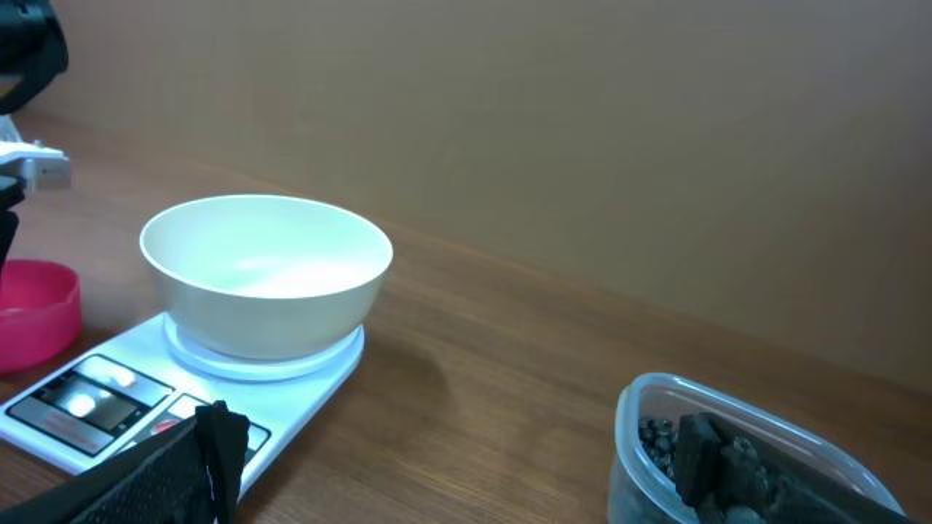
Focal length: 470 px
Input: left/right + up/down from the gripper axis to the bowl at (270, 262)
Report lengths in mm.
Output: left 166 mm; down 98 mm
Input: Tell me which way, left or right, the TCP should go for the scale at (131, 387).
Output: left
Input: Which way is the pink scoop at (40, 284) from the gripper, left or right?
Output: left
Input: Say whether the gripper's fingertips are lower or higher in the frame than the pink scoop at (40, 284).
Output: lower
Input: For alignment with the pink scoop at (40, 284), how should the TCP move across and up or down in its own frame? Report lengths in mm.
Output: left 313 mm; down 88 mm
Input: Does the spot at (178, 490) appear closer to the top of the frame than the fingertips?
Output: no
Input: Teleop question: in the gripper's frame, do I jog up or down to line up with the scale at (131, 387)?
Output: down
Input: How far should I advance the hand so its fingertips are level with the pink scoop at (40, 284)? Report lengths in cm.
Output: 23.3 cm
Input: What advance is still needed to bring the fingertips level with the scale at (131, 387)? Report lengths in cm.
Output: 16.1 cm
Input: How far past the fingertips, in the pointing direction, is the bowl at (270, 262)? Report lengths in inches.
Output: 11.6 in
